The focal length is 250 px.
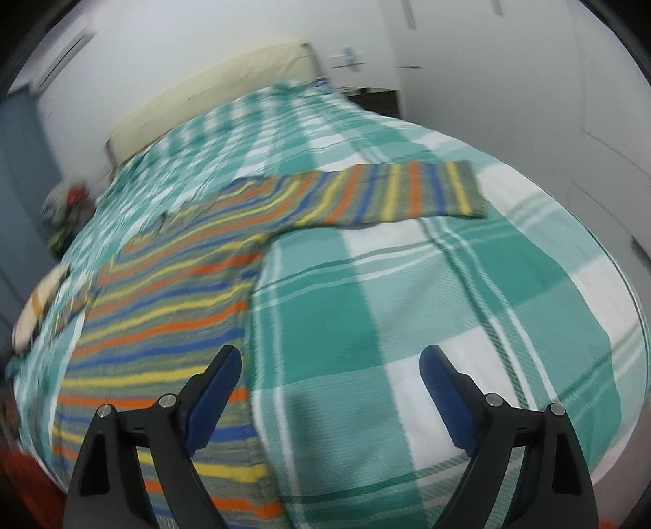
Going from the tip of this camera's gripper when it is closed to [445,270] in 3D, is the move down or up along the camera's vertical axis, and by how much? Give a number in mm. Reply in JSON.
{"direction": "up", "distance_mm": 44}

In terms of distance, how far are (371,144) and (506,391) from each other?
1.416 ft

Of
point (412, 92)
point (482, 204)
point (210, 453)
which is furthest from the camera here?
point (412, 92)

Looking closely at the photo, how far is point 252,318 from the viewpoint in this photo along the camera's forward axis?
0.214 metres

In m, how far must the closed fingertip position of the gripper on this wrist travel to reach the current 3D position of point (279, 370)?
0.066

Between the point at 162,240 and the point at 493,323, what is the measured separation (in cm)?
48.4

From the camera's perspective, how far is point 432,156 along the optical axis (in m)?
0.323

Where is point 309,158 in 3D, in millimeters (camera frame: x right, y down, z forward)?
(-34, -231, 440)

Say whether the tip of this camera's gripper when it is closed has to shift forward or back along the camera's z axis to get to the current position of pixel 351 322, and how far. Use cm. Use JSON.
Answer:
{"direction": "forward", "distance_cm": 6.2}

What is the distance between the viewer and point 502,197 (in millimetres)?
232

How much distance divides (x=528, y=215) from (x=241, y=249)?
1.082 feet

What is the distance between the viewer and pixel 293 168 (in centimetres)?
42.3

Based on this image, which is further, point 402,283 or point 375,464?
point 402,283

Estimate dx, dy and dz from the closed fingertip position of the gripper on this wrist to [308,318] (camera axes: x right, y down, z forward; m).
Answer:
(-0.016, -0.005, 0.070)

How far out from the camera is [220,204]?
1.261ft

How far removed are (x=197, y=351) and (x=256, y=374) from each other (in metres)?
0.067

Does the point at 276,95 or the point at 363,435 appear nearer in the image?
the point at 363,435

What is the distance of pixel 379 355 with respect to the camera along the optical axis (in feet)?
0.555

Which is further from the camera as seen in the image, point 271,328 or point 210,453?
point 271,328

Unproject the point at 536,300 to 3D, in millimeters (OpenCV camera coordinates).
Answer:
(170, 17, 151)

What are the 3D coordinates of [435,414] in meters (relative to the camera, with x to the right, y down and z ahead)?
(0.067, 0.084, 0.130)

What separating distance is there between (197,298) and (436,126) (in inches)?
68.69

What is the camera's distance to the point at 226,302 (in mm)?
228

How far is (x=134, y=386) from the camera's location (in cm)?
18.0

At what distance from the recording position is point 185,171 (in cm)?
84.9

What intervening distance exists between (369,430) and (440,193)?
26.2 centimetres

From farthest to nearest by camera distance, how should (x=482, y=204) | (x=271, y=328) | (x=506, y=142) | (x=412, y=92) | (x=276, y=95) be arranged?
(x=412, y=92)
(x=276, y=95)
(x=506, y=142)
(x=482, y=204)
(x=271, y=328)
